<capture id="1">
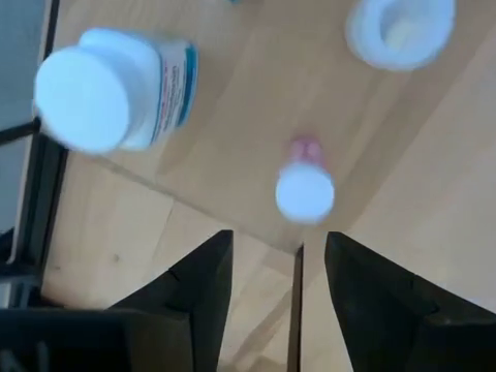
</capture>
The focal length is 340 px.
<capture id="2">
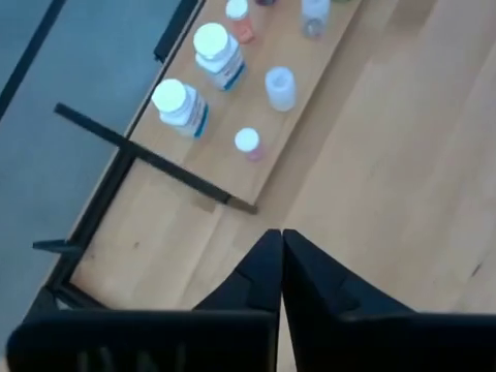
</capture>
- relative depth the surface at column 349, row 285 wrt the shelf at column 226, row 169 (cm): -36.7
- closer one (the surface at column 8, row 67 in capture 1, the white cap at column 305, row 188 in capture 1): white cap at column 305, row 188 in capture 1
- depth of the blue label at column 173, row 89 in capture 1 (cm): 16.6
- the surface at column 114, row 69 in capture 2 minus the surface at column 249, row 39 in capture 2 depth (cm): 109.2
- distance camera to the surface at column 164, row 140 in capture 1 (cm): 22.0
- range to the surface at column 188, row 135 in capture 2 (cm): 43.5
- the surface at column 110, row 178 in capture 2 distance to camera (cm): 49.7
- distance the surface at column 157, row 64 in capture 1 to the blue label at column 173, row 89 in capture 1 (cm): 1.9
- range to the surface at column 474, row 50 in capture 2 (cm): 44.7
